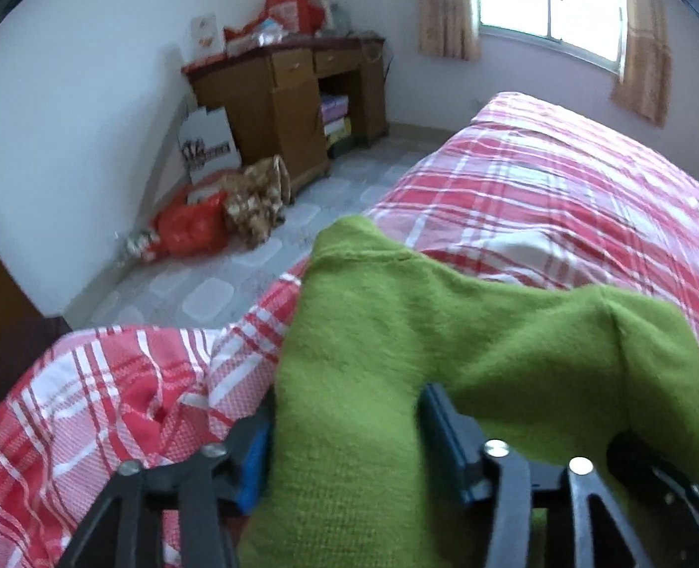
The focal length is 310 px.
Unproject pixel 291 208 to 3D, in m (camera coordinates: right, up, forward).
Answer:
(-0.272, 0.359, 1.393)

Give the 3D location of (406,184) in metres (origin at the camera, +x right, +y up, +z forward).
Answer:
(0.058, 0.103, 0.300)

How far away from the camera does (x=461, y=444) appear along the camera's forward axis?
0.226 ft

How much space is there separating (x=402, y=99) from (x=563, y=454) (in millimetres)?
2265

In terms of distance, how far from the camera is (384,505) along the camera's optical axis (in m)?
0.06

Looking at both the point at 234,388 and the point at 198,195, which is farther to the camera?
the point at 198,195

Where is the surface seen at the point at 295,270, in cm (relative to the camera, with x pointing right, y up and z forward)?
(-3.7, 1.0, 20.8)

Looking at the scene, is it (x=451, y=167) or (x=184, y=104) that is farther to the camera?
(x=184, y=104)

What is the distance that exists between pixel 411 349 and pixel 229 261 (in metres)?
1.17

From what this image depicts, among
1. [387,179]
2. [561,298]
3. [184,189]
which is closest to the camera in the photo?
[561,298]

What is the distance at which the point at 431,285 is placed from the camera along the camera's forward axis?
124 millimetres

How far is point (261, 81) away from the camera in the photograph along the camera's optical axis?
1.05 metres

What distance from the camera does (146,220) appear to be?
4.167 ft

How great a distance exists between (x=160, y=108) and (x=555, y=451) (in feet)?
5.62

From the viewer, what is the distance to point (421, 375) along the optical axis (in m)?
0.10

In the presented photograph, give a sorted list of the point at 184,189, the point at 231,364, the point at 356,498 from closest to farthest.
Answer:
1. the point at 356,498
2. the point at 231,364
3. the point at 184,189

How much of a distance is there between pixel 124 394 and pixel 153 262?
1.35m

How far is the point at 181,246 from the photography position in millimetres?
1175

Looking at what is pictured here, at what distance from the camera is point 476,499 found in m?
0.06

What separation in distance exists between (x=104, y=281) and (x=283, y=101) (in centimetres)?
115.9

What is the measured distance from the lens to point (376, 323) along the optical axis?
0.11 meters

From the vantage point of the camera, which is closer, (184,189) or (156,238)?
(156,238)

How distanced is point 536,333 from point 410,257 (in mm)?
63
